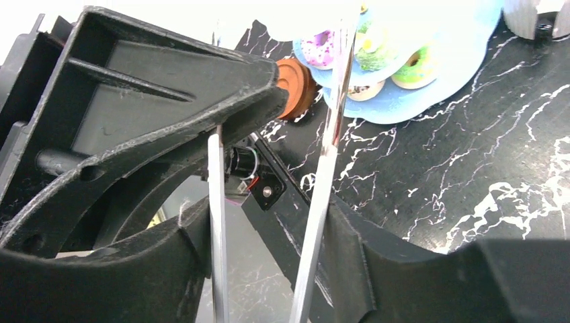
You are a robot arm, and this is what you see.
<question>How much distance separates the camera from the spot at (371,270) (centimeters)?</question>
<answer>~7 centimeters</answer>
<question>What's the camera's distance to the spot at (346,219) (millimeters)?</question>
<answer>~102 millimeters</answer>
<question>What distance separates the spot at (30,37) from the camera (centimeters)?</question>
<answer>~11 centimeters</answer>
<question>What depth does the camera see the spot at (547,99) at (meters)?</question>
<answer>~0.32 meters</answer>
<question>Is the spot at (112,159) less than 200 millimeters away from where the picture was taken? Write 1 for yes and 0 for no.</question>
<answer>1</answer>
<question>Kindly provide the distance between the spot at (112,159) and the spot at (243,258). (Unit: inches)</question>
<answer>~20 inches</answer>
